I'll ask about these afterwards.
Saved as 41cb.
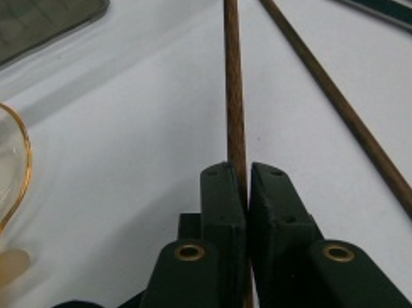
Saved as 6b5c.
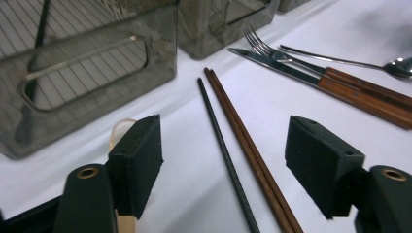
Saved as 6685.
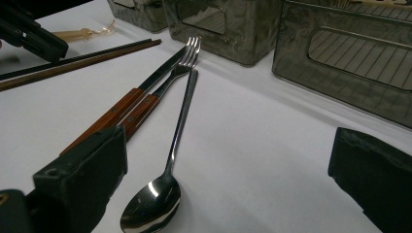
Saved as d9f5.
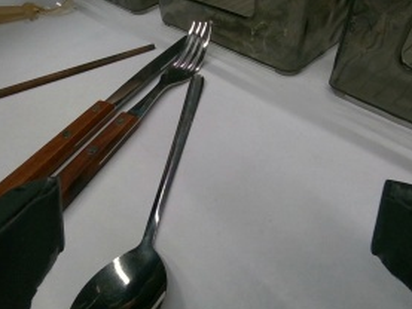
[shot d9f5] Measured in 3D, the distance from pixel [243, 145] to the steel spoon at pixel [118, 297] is 10.7 cm.
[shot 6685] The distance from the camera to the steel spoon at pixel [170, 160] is 17.1 cm.
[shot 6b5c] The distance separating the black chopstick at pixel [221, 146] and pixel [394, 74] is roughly 24.6 cm.
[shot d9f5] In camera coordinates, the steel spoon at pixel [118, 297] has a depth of 11.7 cm.
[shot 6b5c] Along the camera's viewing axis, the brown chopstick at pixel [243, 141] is 18.1 cm out.
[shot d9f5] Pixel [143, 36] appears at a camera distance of 28.9 cm.
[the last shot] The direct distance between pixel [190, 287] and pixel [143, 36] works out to 23.0 cm.
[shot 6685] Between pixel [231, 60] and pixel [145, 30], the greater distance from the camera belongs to pixel [145, 30].
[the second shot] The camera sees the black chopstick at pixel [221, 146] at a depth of 17.8 cm.
